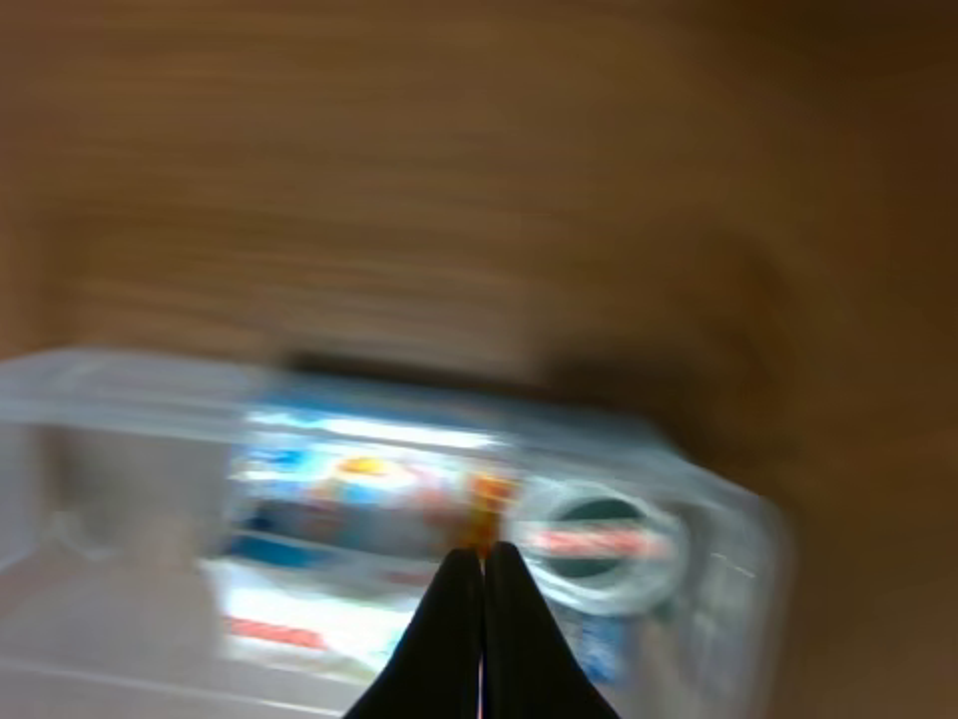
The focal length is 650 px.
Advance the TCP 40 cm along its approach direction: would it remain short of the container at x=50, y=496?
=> No.
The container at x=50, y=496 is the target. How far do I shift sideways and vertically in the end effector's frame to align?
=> Left 218 mm; down 127 mm.
